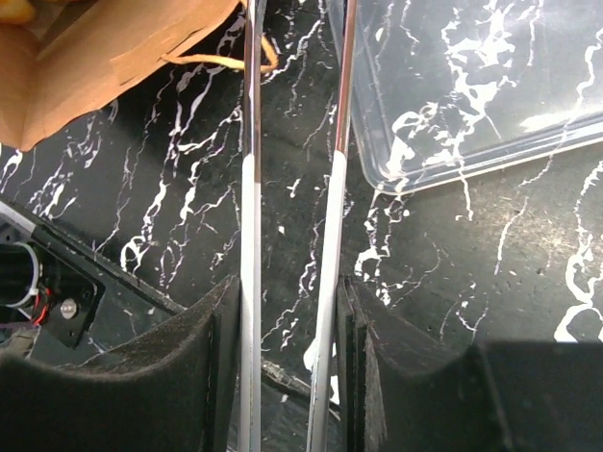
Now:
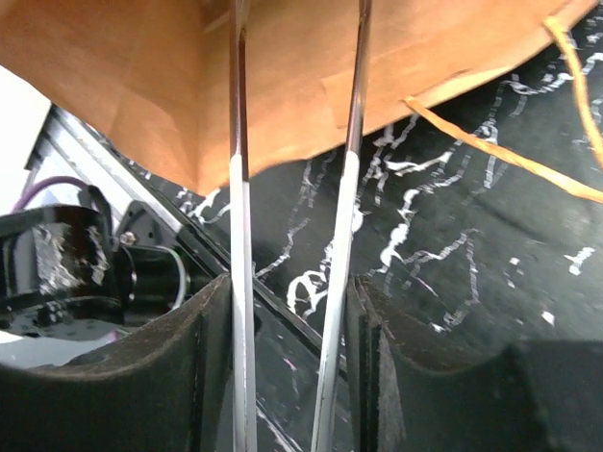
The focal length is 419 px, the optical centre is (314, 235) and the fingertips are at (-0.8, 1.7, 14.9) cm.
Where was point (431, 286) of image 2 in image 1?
[213, 226]
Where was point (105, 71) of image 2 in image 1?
out of view
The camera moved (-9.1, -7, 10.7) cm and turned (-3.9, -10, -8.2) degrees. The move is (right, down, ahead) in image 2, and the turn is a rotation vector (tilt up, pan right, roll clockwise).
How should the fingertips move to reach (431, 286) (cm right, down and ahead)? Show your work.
Match in image 1: (213, 226)
Lens distortion: small
With the camera's turn undone = (213, 226) rotated by (3.9, 10, 8.2) degrees = (292, 189)
Parallax in x = 292 - 431 = -139 px
Pixels from centre = 292 - 314 = -22 px
Depth = (focal length × move right - pixels from centre × move ahead) / parallax = (419 × (-9.1) - (-22) × 10.7) / (-139) = (-3812.9 - (-235.4)) / (-139) = -3577.5 / (-139) = 25.7 cm
Right of the camera = (x - centre x) × depth / focal length = (431 - 314) × 25.7 / 419 = 7.2 cm
Down from the camera = (y - centre y) × depth / focal length = (286 - 235) × 25.7 / 419 = 3.1 cm
From the fingertips = (right, down, depth) - fingertips = (7.2, 3.1, 25.7) - (-0.8, 1.7, 14.9) = (8.0, 1.4, 10.8) cm
If I closed now, would that point be between the fingertips? no
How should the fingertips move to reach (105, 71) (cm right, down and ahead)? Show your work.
Match in image 1: out of view, so can't triangulate
Estimated depth ≈ 20.3 cm
Right of the camera = (x - centre x) × depth / focal length = (105 - 314) × 20.3 / 419 = -10.1 cm
Down from the camera = (y - centre y) × depth / focal length = (71 - 235) × 20.3 / 419 = -7.9 cm
From the fingertips = (right, down, depth) - fingertips = (-10.1, -7.9, 20.3) - (-0.8, 1.7, 14.9) = (-9.3, -9.6, 5.4) cm
If I closed now, would that point be between the fingertips? no
